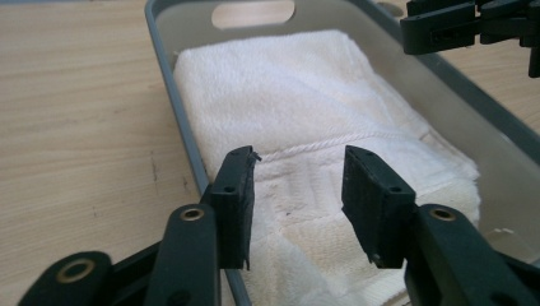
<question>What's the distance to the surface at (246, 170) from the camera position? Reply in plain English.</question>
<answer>The surface at (246, 170) lies at roughly 89 mm from the camera.</answer>
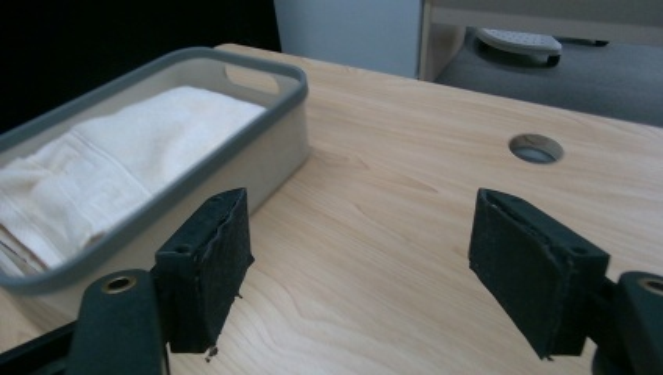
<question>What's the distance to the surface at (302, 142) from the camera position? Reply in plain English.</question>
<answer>The surface at (302, 142) lies at roughly 334 mm from the camera.</answer>
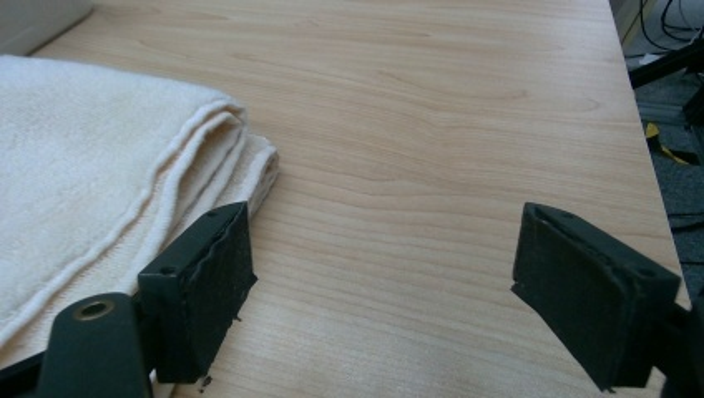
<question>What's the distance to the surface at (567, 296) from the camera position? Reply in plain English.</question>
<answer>The surface at (567, 296) lies at roughly 78 mm from the camera.</answer>
